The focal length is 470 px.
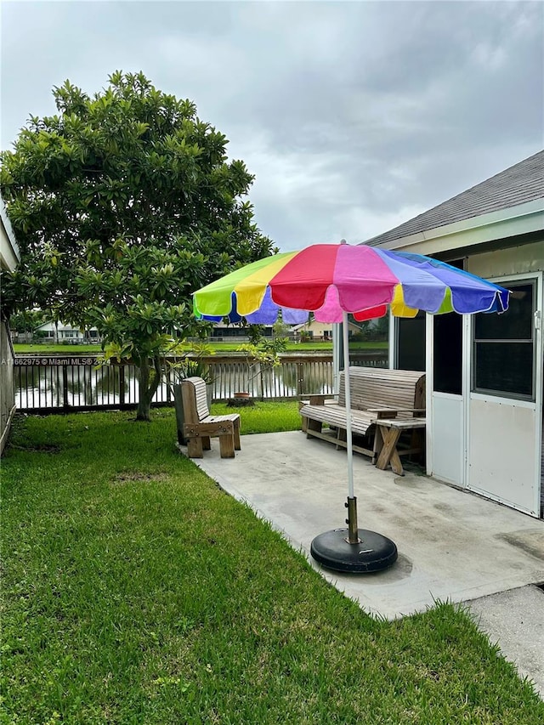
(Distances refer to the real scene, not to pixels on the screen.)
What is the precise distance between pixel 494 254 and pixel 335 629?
3294mm

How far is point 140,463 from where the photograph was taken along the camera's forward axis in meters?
5.33

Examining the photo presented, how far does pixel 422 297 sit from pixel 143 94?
19.5 ft

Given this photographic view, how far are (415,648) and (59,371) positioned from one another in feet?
27.2

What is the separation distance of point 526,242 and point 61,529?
4152mm

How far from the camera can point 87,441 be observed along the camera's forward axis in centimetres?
644

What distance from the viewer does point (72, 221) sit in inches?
254

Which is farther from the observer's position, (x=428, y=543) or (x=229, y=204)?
(x=229, y=204)

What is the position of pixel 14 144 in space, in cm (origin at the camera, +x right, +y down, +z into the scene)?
(-329, -279, 607)

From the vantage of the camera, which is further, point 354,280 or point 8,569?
point 8,569

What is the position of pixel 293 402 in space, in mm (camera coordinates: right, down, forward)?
(486, 895, 10617)

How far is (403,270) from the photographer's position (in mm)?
2613

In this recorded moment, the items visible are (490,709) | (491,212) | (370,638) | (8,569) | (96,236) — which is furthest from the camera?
(96,236)

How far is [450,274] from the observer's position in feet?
9.50

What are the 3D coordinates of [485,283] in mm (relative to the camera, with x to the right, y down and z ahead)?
(1339, -495, 2969)

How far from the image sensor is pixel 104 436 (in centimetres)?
675

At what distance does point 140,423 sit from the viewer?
7.78m

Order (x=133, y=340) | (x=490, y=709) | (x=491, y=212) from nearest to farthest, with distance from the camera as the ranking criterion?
(x=490, y=709) < (x=491, y=212) < (x=133, y=340)

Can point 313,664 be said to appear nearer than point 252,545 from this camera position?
Yes

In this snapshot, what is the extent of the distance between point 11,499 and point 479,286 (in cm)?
401

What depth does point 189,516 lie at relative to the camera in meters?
3.76

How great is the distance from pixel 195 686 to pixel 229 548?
1.25 metres

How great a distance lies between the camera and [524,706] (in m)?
1.83
